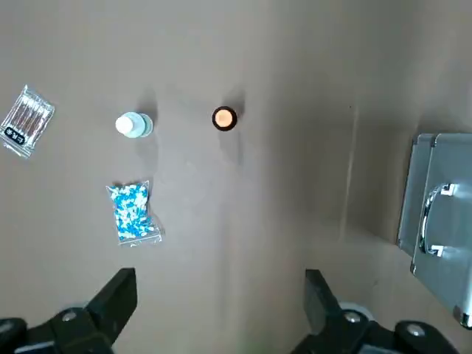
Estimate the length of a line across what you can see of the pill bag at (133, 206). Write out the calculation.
Actual size ≈ 13.0 cm
Edges: (128, 184), (141, 242)
Size in the image = √((141 - 128)² + (242 - 184)²) = 59 px
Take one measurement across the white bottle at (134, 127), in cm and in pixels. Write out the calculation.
Actual size ≈ 4.4 cm
Edges: (134, 112), (134, 137)
Size in the image = 137 - 112 = 25 px
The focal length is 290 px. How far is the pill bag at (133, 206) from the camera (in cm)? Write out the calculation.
Distance = focal length · actual size / size in the image = 290 · 13.0 / 59 = 63.9 cm
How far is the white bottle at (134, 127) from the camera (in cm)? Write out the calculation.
Distance = focal length · actual size / size in the image = 290 · 4.4 / 25 = 51.0 cm
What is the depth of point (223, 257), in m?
0.628
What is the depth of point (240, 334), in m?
0.662
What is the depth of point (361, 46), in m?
0.553
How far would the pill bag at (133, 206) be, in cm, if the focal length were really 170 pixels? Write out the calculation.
Distance = focal length · actual size / size in the image = 170 · 13.0 / 59 = 37.5 cm
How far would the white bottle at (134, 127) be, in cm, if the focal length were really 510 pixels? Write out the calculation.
Distance = focal length · actual size / size in the image = 510 · 4.4 / 25 = 89.8 cm
